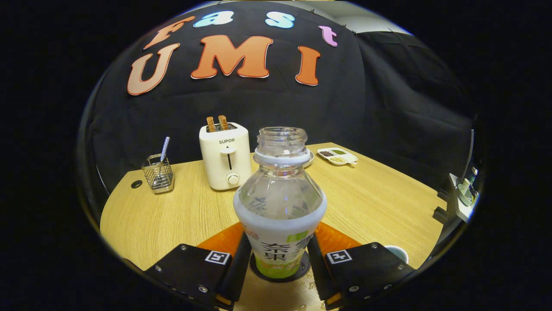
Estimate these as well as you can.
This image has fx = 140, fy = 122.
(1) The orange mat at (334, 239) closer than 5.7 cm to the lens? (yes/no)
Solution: no
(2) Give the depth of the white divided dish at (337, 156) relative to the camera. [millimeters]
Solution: 550 mm
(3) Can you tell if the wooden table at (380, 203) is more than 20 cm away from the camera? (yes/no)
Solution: yes
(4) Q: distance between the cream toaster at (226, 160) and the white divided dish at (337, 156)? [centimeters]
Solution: 44.3 cm
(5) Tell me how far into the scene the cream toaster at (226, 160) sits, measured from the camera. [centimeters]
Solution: 27.9 cm
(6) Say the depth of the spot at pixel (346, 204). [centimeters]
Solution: 29.2 cm
